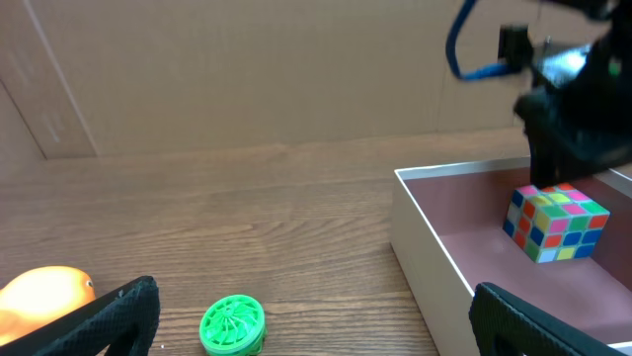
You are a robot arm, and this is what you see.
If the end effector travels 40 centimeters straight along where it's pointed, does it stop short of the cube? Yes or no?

No

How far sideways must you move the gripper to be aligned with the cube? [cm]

Right: 21.6 centimeters

